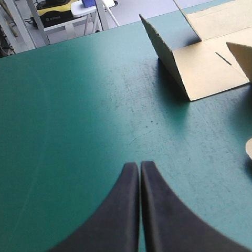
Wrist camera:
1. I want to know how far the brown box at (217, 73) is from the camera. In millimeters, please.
Approximately 461 millimeters.
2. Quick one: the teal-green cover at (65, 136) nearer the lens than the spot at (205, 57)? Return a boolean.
True
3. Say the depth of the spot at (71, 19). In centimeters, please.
That's 256.8 centimeters.
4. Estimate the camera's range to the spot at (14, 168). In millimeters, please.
Its depth is about 392 millimeters.
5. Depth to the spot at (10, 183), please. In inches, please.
Estimated at 14.7 inches.
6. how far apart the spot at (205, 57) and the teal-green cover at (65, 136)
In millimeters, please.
That's roughly 313 millimeters.
